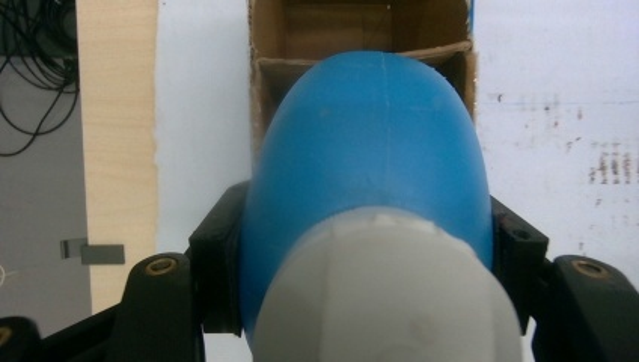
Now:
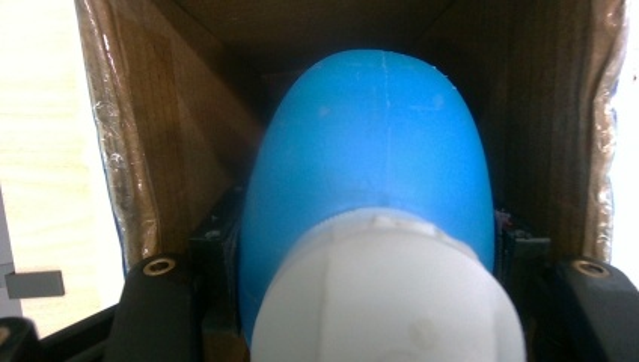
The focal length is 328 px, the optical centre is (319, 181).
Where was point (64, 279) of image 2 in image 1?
[125, 252]
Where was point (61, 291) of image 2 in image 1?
[122, 261]
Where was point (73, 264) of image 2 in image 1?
[133, 240]
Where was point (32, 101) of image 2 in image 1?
[116, 115]
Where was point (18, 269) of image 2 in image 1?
[91, 241]
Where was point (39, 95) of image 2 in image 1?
[122, 111]
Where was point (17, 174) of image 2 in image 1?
[98, 168]
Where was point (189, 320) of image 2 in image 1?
on the gripper
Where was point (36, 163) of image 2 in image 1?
[114, 161]
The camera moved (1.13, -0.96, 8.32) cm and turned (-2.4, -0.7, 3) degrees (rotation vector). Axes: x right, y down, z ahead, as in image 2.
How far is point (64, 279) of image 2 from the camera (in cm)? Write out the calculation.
In image 1: (125, 252)
Lens distortion: small
Without the rotation = (125, 252) rotated by (2.4, 0.7, -3) degrees = (136, 247)
Parallax in x = 136 - 64 = 72 px
Pixels from centre = 136 - 319 = -183 px
Depth = (focal length * move right - pixels from centre * move ahead) / parallax = (328 * 1.13 - (-183) * 8.32) / 72 = (370.64 - (-1522.56)) / 72 = 1893.2 / 72 = 26.3 cm
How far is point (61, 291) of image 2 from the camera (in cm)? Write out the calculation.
In image 1: (122, 261)
Lens distortion: small
Without the rotation = (122, 261) rotated by (2.4, 0.7, -3) degrees = (133, 256)
Parallax in x = 133 - 61 = 72 px
Pixels from centre = 133 - 319 = -186 px
Depth = (focal length * move right - pixels from centre * move ahead) / parallax = (328 * 1.13 - (-186) * 8.32) / 72 = (370.64 - (-1547.52)) / 72 = 1918.16 / 72 = 26.6 cm
